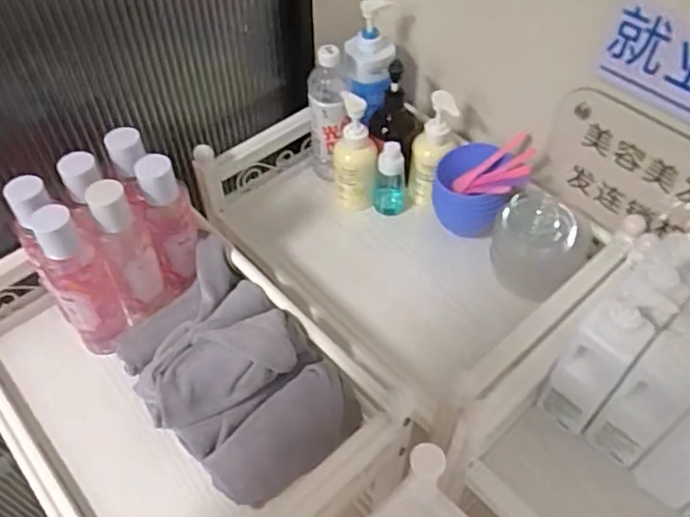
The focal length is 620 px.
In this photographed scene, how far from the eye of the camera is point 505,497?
683mm

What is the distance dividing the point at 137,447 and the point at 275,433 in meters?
0.197

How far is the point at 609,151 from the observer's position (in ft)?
2.352

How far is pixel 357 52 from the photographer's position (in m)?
0.811

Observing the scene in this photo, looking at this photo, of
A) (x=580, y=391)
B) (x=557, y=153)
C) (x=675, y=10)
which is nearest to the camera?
(x=675, y=10)

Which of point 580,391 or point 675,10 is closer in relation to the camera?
point 675,10

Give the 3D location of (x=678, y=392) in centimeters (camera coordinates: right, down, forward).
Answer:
(29.7, 12.0, 55.8)

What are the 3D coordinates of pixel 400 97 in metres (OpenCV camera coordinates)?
(0.073, -0.212, 0.816)

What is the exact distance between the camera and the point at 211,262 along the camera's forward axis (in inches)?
29.67

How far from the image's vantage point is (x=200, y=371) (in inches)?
25.82

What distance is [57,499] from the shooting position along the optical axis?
0.673m

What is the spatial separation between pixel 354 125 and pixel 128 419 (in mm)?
469

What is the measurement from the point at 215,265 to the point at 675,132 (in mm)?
530

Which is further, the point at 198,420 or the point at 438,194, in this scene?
the point at 438,194

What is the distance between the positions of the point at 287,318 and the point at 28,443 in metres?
0.339

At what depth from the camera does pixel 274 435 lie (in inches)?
25.58

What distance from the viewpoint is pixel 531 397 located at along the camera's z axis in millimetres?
715

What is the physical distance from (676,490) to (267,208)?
2.008 feet

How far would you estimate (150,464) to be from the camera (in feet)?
2.351

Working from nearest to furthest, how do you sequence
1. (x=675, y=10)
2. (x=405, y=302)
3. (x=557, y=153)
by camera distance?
(x=675, y=10), (x=557, y=153), (x=405, y=302)

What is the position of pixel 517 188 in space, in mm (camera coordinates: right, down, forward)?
(208, -85, 749)

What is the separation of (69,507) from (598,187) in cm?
71.8

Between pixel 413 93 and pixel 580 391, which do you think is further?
pixel 413 93
